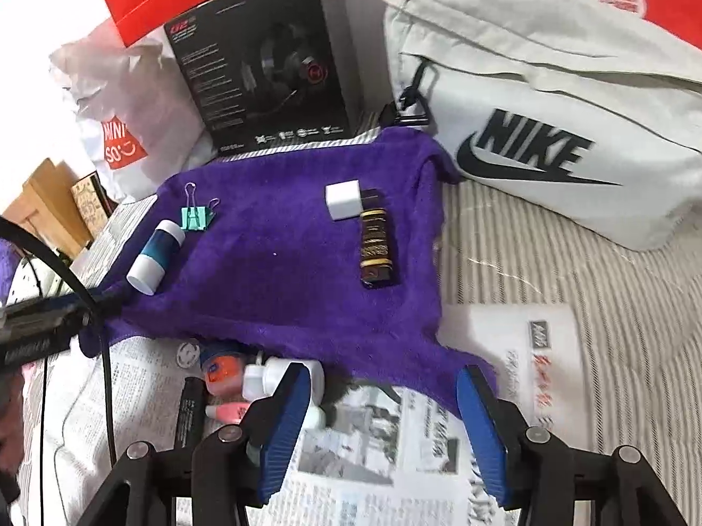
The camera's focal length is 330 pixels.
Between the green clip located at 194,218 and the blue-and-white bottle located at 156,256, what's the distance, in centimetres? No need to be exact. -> I get 7 cm.
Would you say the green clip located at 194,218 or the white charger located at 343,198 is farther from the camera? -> It's the green clip.
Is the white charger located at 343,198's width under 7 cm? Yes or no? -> Yes.
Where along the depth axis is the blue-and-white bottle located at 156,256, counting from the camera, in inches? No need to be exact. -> It's roughly 10 in from the lens.
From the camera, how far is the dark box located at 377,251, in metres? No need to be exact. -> Maybe 0.25 m.
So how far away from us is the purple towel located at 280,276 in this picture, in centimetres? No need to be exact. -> Somewhere near 26 cm.
